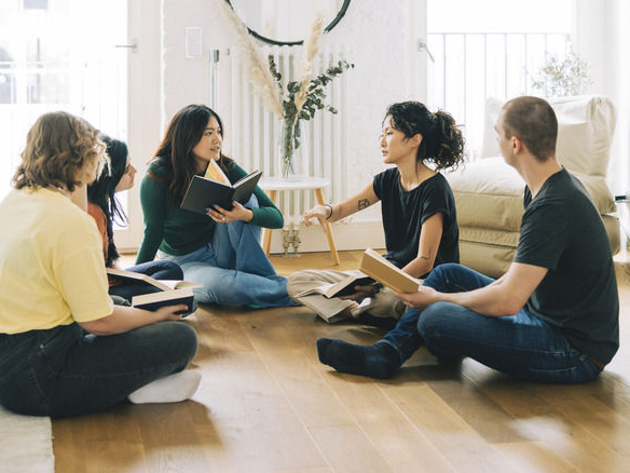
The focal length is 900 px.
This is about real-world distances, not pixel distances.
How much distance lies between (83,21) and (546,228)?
338 centimetres

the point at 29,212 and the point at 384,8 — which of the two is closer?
the point at 29,212

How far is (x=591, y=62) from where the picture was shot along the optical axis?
5.37 meters

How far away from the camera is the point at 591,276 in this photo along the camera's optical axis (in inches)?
105

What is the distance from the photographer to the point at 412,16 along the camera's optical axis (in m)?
5.38

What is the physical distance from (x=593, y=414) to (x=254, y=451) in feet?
3.24

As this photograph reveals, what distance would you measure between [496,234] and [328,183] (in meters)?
1.04

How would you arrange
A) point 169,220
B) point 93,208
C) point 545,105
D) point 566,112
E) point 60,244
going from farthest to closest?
1. point 566,112
2. point 169,220
3. point 93,208
4. point 545,105
5. point 60,244

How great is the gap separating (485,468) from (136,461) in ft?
2.82

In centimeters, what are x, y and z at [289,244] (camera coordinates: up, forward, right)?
(-5, 519, -15)

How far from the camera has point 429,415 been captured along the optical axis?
2.56 m

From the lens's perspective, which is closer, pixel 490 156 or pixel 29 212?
pixel 29 212

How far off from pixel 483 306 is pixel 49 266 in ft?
4.12

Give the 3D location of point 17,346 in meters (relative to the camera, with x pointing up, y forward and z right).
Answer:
(-0.29, 2.35, -0.78)

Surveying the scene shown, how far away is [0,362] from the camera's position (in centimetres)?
238

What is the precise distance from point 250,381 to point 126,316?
0.59 metres

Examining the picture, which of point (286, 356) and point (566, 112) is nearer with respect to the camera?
point (286, 356)

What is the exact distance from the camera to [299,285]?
3.69 metres

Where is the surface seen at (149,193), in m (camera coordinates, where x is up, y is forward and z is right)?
(0.18, 3.70, -0.68)

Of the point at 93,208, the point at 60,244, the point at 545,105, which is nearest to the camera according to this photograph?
the point at 60,244

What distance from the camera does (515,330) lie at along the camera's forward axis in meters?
2.70

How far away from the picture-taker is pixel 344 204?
12.1ft

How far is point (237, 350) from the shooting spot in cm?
323
